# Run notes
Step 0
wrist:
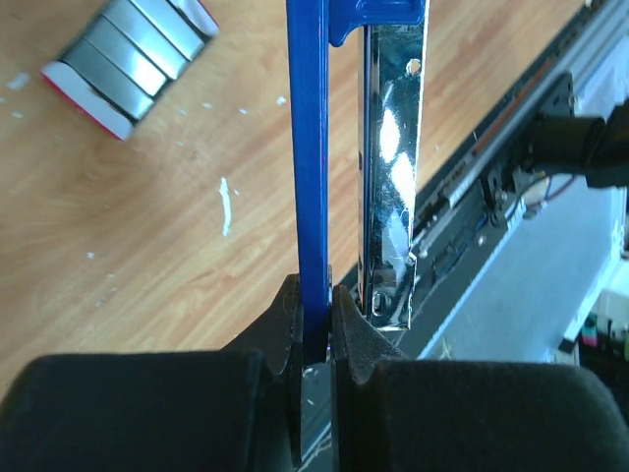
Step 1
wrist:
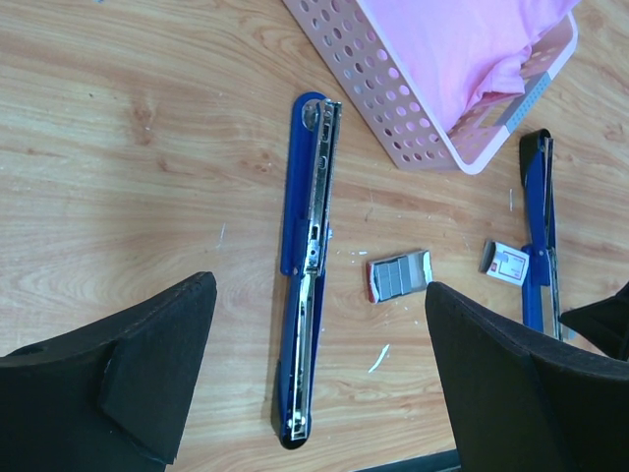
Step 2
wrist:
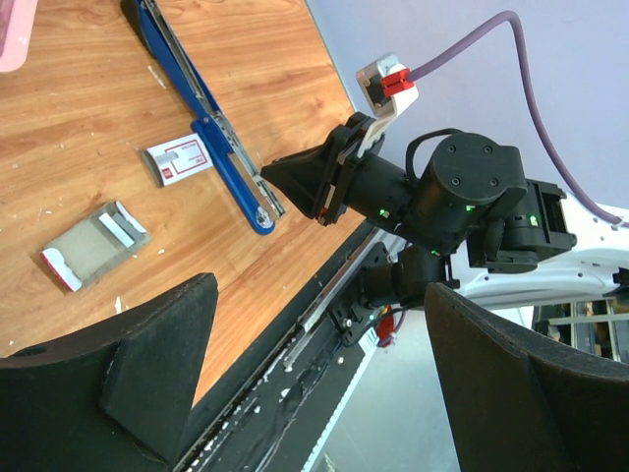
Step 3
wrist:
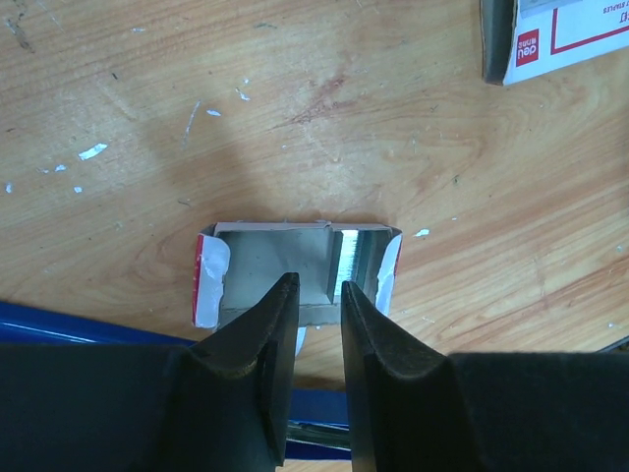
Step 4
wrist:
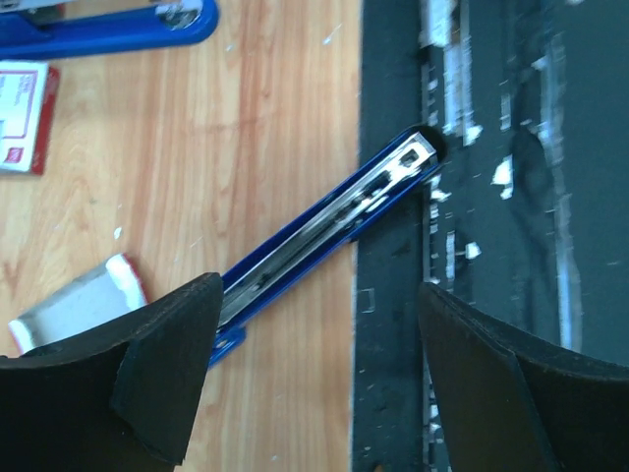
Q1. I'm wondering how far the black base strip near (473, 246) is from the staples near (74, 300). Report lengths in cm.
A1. 22.0 cm

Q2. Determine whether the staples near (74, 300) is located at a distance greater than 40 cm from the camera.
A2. No

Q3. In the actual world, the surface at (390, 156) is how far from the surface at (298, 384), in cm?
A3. 12.3 cm

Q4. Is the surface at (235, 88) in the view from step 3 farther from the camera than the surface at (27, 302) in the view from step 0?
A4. No

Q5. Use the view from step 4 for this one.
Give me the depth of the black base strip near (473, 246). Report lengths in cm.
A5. 19.6 cm

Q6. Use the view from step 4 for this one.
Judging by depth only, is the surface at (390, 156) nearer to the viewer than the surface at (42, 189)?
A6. Yes

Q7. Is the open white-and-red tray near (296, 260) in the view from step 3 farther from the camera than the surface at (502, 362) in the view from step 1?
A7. Yes

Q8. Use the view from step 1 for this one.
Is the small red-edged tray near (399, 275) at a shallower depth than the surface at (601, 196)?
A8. Yes

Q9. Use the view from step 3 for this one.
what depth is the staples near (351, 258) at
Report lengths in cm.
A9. 15.4 cm

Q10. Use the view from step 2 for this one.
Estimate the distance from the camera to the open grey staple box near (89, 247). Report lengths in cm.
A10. 31.5 cm

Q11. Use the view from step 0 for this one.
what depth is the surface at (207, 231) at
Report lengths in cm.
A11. 22.1 cm

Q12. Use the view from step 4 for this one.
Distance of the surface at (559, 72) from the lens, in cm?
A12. 19.9 cm

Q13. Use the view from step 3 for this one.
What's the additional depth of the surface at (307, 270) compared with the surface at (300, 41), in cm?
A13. 3.3 cm

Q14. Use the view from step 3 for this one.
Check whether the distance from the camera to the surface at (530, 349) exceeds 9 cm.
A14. Yes

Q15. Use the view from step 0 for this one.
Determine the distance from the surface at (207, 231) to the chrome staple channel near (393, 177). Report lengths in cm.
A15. 14.2 cm

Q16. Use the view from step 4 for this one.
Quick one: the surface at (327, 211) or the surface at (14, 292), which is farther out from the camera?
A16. The surface at (14, 292)

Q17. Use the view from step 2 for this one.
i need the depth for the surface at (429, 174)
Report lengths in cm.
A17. 28.7 cm

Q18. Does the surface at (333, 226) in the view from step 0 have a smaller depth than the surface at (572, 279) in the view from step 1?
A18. Yes

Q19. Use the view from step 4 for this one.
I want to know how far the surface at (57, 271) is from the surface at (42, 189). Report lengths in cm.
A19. 5.3 cm

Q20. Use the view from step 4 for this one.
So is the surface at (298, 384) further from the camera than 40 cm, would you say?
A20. No

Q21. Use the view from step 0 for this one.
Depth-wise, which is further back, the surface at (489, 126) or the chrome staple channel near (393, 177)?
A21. The surface at (489, 126)

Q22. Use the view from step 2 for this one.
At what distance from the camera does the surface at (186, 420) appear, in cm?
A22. 12.0 cm

